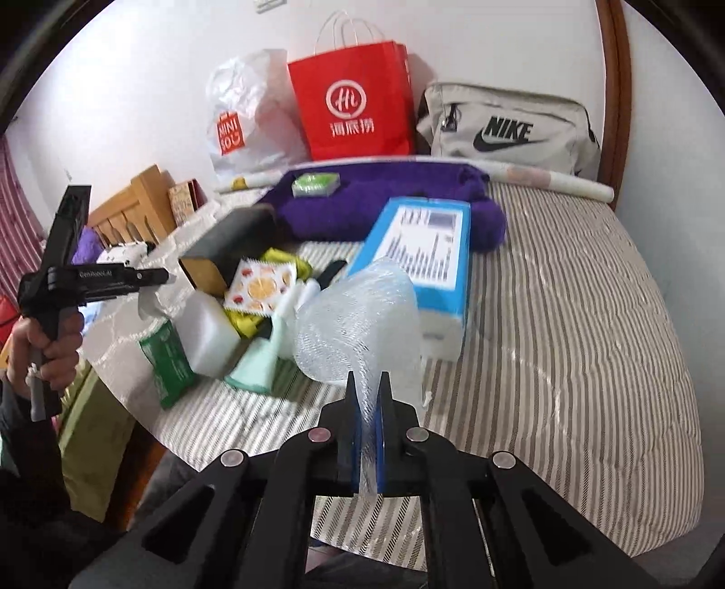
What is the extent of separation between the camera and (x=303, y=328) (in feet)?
0.502

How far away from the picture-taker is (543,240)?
0.298 m

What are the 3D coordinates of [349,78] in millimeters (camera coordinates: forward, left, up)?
(406, 37, 447)

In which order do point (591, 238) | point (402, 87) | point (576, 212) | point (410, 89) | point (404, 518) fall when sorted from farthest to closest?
point (410, 89) > point (402, 87) > point (576, 212) > point (591, 238) > point (404, 518)

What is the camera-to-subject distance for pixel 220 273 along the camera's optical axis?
269 millimetres

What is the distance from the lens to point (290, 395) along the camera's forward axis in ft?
0.685

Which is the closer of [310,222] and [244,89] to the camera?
[310,222]

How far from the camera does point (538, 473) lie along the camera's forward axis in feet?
0.447

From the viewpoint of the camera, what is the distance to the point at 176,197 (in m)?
0.817

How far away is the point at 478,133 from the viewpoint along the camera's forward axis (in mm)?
401

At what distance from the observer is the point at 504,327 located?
8.77 inches

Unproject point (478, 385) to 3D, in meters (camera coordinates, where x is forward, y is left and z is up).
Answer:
(0.191, -0.082, -0.058)

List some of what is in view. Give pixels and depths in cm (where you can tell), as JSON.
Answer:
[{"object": "grey Nike bag", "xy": [508, 127], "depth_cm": 37.3}, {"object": "fruit-print wipes pack", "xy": [261, 290], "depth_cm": 25.6}, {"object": "red paper bag", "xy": [358, 104], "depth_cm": 44.7}, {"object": "clear bubble-wrap sheet", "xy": [360, 326]}, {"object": "green tissue pack", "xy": [316, 185], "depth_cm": 43.6}, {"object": "white foam block", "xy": [211, 333], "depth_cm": 21.2}]

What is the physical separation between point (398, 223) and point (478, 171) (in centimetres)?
24.8

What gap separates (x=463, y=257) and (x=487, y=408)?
0.373ft

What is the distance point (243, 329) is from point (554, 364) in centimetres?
27.5

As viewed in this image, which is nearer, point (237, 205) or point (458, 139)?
point (458, 139)

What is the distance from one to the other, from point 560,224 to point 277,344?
0.394 meters
